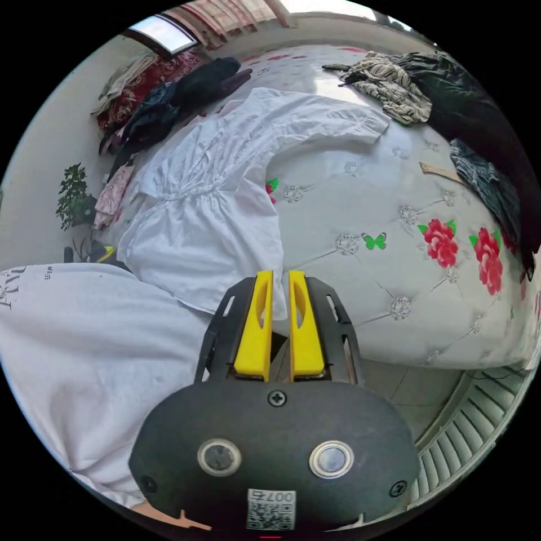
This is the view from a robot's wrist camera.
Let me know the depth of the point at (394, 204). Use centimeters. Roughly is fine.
23 cm
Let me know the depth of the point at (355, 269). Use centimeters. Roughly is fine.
25 cm
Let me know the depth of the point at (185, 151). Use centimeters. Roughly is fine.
46 cm
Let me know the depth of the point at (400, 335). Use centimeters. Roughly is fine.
21 cm
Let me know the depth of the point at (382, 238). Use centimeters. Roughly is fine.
24 cm
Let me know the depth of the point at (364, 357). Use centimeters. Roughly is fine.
23 cm
